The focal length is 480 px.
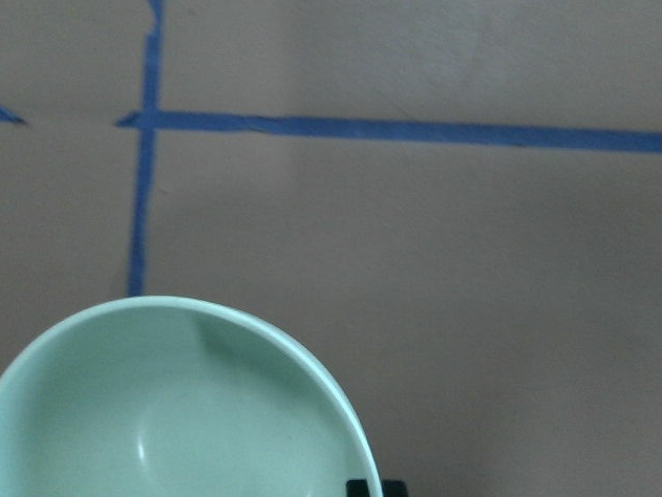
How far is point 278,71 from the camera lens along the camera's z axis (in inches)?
9.82

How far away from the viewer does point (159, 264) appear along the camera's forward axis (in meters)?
0.257

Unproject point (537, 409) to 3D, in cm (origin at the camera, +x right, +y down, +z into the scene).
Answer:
(9.9, 7.7, 23.1)

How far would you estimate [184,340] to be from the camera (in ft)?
0.576

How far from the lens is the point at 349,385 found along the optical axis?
9.57 inches

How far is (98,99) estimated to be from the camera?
26.2 centimetres

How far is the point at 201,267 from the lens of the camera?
9.99 inches

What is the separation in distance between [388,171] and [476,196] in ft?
0.146

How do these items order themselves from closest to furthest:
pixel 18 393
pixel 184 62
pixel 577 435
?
pixel 18 393 < pixel 577 435 < pixel 184 62

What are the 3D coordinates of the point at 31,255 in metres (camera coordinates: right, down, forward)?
(-0.164, 0.004, 0.266)

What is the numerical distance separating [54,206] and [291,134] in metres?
0.136

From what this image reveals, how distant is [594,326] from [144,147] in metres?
0.243

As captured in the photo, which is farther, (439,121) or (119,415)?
(439,121)

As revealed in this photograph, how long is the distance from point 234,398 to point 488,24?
0.208 meters

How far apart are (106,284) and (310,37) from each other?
16.8cm

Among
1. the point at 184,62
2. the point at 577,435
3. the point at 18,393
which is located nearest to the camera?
the point at 18,393

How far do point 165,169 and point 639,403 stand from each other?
0.261 m

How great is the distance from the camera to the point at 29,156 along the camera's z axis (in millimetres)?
267

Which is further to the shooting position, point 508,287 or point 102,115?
point 102,115

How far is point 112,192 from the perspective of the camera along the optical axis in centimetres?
26.1

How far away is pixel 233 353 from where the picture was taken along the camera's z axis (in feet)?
0.586

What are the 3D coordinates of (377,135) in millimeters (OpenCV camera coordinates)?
(23, -56, 242)

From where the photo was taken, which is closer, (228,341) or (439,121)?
(228,341)
